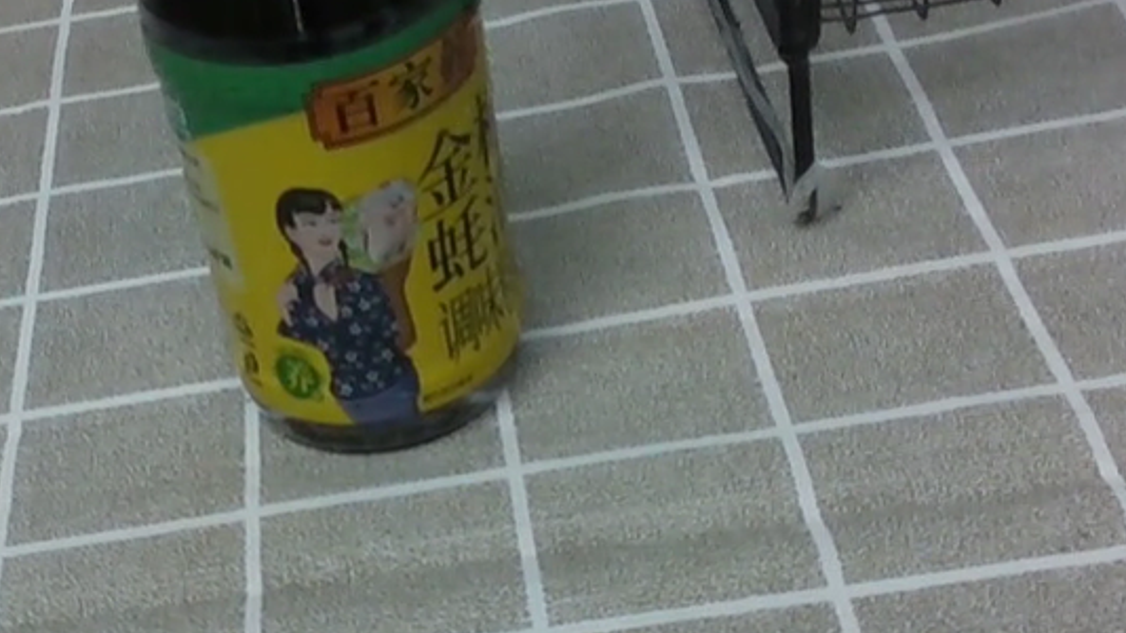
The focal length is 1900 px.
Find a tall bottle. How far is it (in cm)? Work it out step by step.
Position in the image: (313, 28)
Endpoints: (162, 89), (484, 47)
Span in the image = √((484 - 162)² + (89 - 47)²) = 325 px
Actual span ≈ 5.2 cm
Distance from the camera = focal length · actual span / span in the image = 1900 · 5.2 / 325 = 30.4 cm
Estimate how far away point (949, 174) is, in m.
0.38
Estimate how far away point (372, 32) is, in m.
0.29
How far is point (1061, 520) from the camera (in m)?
0.31
